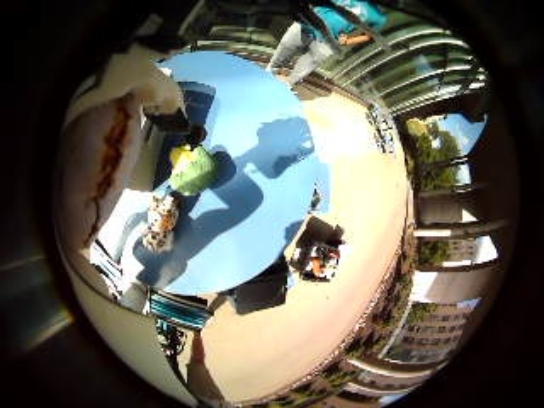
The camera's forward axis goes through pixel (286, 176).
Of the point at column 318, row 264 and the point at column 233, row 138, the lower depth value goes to the point at column 233, row 138.
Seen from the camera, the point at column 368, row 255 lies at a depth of 2.36m.
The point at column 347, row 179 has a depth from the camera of 2.11m.
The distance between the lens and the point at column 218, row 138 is 0.39m.
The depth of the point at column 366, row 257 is 2.31m.
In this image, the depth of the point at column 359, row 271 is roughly 2.15m.
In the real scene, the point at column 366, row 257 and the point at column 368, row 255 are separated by 0.09m, point to point.
